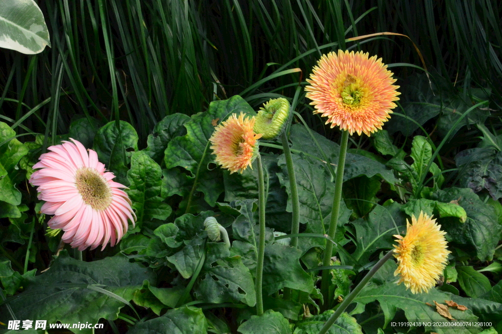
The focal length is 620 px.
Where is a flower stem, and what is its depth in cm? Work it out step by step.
Location: (334, 220)
Endpoints: (322, 308), (345, 131)
Apparent span = sqrt((345 - 322)^2 + (308 - 131)^2) = 178 px
True span: about 15.3 cm
Depth = focal length * true span / apparent span = 620 * 15.3 / 178 = 53.3 cm
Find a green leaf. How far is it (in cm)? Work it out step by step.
Location: (417, 306)
Endpoints: (361, 291), (479, 327)
Apparent span = sqrt((479 - 361)^2 + (327 - 291)^2) = 123 px
True span: about 11.4 cm
Depth = focal length * true span / apparent span = 620 * 11.4 / 123 = 57.5 cm
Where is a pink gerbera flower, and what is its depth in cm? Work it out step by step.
Location: (82, 196)
Endpoints: (48, 148), (115, 244)
Apparent span = sqrt((115 - 48)^2 + (244 - 148)^2) = 117 px
True span: about 10.2 cm
Depth = focal length * true span / apparent span = 620 * 10.2 / 117 = 54.1 cm
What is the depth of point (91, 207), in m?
0.54
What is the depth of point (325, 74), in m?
0.47
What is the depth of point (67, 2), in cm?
64.0
